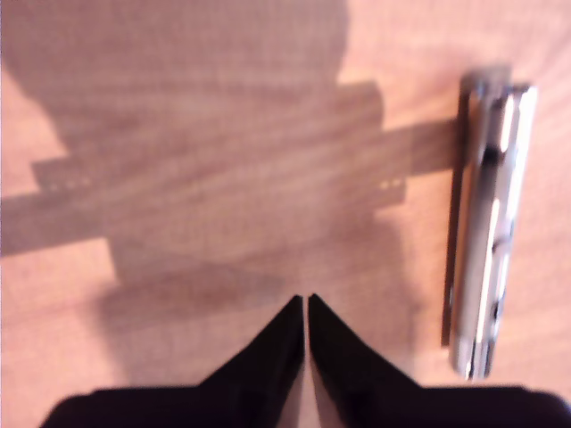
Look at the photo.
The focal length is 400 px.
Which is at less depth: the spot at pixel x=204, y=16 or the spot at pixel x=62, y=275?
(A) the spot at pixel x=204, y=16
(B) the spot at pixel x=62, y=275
A
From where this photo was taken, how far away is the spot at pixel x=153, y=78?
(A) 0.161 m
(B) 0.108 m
B
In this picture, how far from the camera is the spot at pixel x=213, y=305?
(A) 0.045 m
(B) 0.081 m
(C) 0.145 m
C
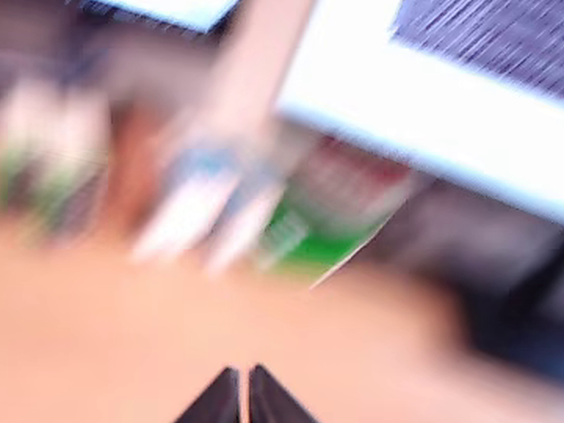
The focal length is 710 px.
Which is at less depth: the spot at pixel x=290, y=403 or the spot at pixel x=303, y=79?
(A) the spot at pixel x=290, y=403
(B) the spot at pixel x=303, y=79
A
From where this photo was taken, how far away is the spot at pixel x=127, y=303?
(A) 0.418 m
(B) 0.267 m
A
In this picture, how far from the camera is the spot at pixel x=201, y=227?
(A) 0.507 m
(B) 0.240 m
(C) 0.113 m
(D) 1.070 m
A
